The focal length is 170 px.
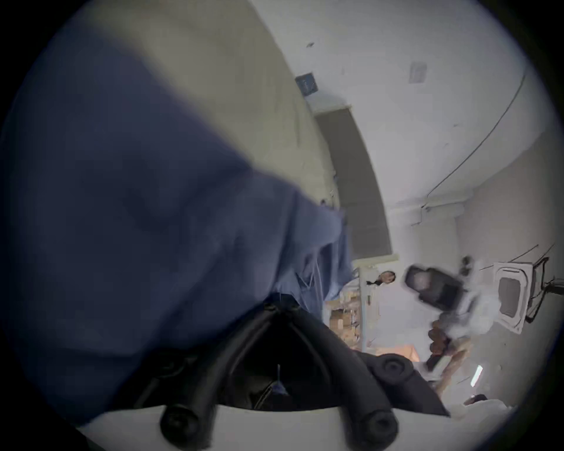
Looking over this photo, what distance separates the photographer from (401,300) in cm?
352.5

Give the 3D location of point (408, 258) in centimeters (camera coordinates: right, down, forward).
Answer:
(388.0, 98.3, 409.9)

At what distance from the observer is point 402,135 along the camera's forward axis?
136.3 cm

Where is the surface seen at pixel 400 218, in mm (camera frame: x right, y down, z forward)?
(3715, -231, 4402)

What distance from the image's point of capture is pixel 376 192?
0.882 m

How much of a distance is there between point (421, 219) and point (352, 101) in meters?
5.044

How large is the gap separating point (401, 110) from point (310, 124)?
124.3 centimetres

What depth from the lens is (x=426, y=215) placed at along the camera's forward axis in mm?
4050

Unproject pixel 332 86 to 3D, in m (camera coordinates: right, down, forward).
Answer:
(0.366, -1.021, 0.898)

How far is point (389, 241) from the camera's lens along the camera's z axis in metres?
0.822

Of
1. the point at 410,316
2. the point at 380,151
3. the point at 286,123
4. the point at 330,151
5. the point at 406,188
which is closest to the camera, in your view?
the point at 286,123

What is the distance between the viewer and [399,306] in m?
3.502

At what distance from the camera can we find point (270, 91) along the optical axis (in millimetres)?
214

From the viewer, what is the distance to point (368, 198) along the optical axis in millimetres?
888

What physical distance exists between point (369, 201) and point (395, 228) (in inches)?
183.42

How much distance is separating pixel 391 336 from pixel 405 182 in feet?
13.395

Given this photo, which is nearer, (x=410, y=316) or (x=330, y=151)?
(x=330, y=151)

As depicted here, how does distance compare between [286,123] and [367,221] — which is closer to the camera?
[286,123]

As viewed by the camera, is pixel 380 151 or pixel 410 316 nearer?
pixel 380 151

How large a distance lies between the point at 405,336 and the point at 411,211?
150.94 inches

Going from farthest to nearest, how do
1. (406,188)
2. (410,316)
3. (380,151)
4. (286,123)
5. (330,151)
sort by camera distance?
1. (410,316)
2. (406,188)
3. (380,151)
4. (330,151)
5. (286,123)

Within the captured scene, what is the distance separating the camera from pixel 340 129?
1.014 meters

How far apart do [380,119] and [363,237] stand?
1226mm
